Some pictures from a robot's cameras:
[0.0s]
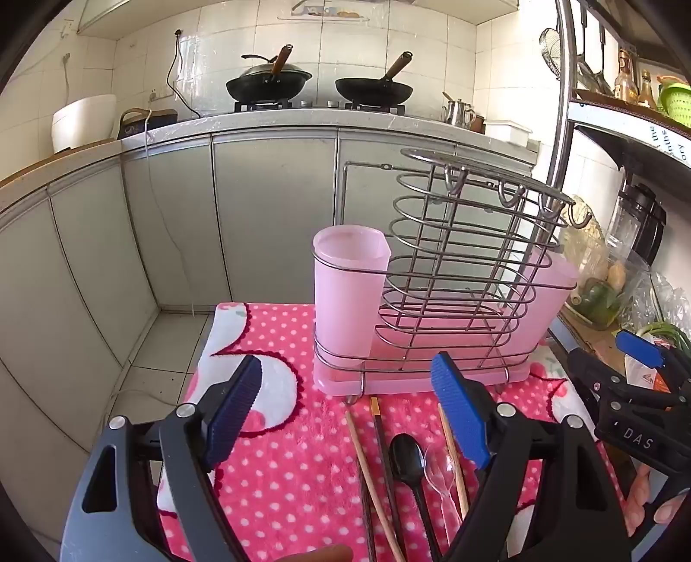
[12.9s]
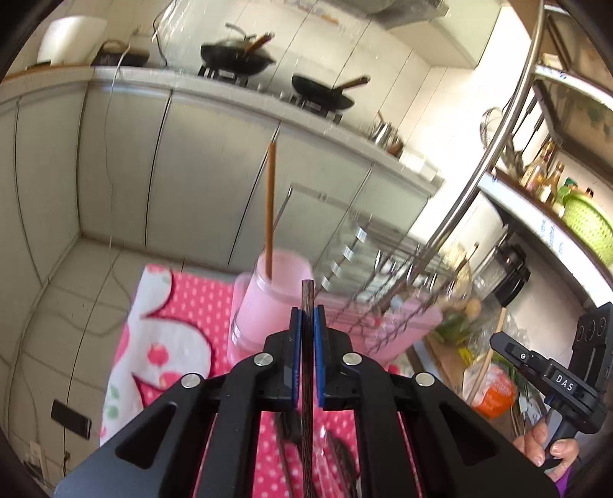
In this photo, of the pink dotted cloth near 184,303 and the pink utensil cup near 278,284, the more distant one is the pink dotted cloth.
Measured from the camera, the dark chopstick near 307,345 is 111 mm away.
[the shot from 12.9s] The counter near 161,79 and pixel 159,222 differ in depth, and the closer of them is the counter near 161,79.
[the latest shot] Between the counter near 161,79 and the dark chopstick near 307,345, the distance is 838 mm.
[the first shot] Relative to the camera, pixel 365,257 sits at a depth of 214 mm.
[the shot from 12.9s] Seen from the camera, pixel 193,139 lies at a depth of 656 mm.
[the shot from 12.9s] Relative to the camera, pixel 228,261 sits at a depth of 1011 mm.
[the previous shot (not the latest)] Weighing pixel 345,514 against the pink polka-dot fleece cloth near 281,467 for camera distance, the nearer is pixel 345,514.
